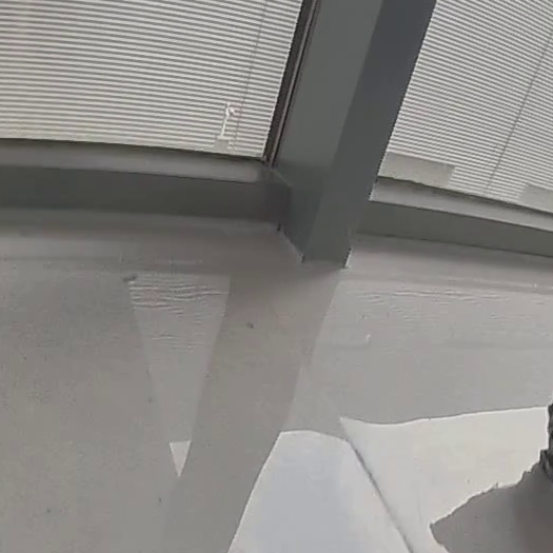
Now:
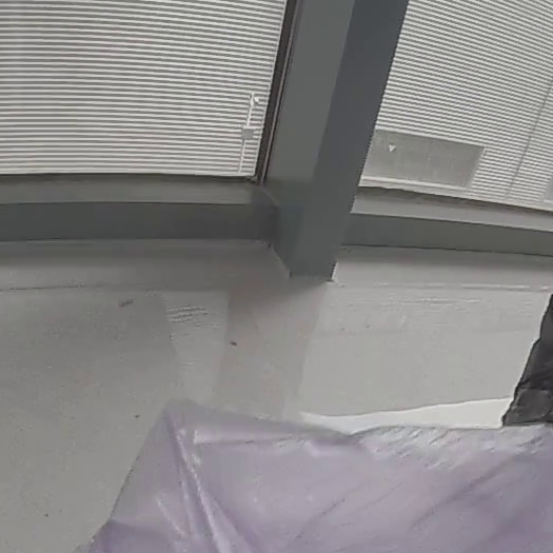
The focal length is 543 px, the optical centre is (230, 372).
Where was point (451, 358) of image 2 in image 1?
[469, 350]
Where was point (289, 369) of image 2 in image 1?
[310, 354]
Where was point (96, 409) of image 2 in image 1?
[103, 389]
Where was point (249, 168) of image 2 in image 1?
[257, 148]
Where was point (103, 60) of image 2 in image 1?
[114, 22]
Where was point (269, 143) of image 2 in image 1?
[280, 127]
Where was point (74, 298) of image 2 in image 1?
[73, 272]
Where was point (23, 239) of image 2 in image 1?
[16, 210]
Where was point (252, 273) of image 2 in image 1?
[262, 256]
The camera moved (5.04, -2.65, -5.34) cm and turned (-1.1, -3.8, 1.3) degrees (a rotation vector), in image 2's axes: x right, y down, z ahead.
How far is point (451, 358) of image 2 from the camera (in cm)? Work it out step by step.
Same point in image 1: (469, 350)
Lens distortion: too large to triangulate
Depth by eye ≈ 64.0 cm
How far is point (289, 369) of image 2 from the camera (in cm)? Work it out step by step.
Same point in image 1: (310, 354)
Lens distortion: small
With the camera's turn undone = (310, 354) rotated by (1.1, 3.8, -1.3) degrees = (347, 341)
Disparity in x = 347 - 289 = 58 px
Pixels from centre = 347 - 230 = 117 px
Depth = (focal length × move right - pixels from centre × move ahead) / disparity = (543 × 5.04 - 117 × (-5.34)) / 58 = (2736.72 - (-624.78)) / 58 = 3361.5 / 58 = 58.0 cm
